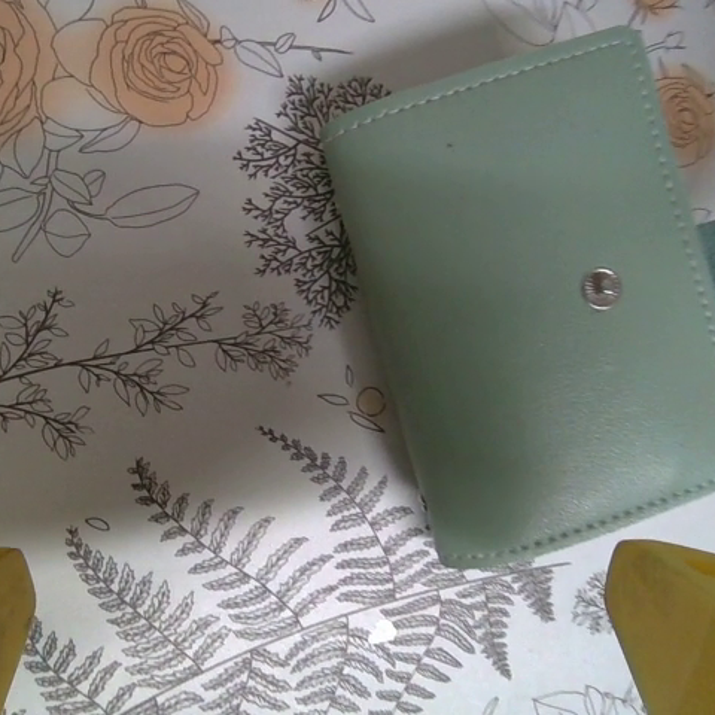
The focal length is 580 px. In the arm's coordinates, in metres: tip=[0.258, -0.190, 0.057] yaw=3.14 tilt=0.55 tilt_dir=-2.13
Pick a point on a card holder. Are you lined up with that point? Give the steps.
Card holder: at (526, 298)
Going straight down, the gripper lands at: (260, 508)
Gap right in the picture: about 0.052 m
Gap up in the picture: about 0.046 m
Picture right, in the arm's axes = (cos(yaw), sin(yaw)) = (cos(3.14), sin(3.14)) = (-1.000, 0.002)
Picture up, in the arm's axes = (-sin(yaw), cos(yaw)) = (-0.002, -1.000)
Move = gap right * picture right + gap up * picture up = 0.052 * (-1.000, 0.002) + 0.046 * (-0.002, -1.000) = (-0.052, -0.046) m
New position = tip + move = (0.258, -0.190) + (-0.052, -0.046) = (0.206, -0.236) m
Length of the move = sqrt((-0.052)^2 + (-0.046)^2) = 0.069 m
Lined up (within 0.02 m)? 0.069 >= 0.02, so no
